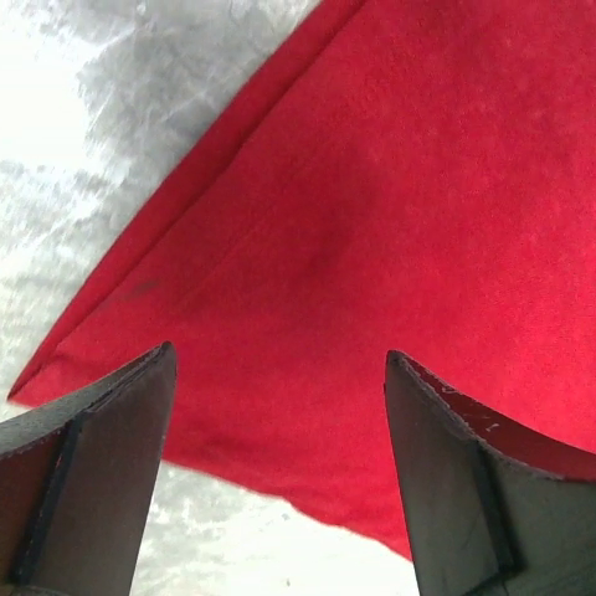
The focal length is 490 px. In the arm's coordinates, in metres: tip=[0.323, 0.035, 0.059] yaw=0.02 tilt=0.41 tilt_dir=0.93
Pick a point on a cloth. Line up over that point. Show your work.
Cloth: pixel (451, 183)
Going straight down, the gripper lands at: (252, 281)
Gap right in the picture ~ 0.078 m
Gap up in the picture ~ 0.034 m
Picture right, in the arm's axes = (cos(yaw), sin(yaw)) = (cos(0.02), sin(0.02)) = (1.000, 0.020)
Picture up, in the arm's axes = (-sin(yaw), cos(yaw)) = (-0.020, 1.000)
Move = gap right * picture right + gap up * picture up = 0.078 * (1.000, 0.020) + 0.034 * (-0.020, 1.000) = (0.077, 0.036) m
Target = tip + move = (0.323, 0.035) + (0.077, 0.036) = (0.400, 0.071) m
Distance to move = sqrt(0.077**2 + 0.036**2) = 0.085 m
Lined up before moving (within 0.02 m)? 0.085 >= 0.02, so no
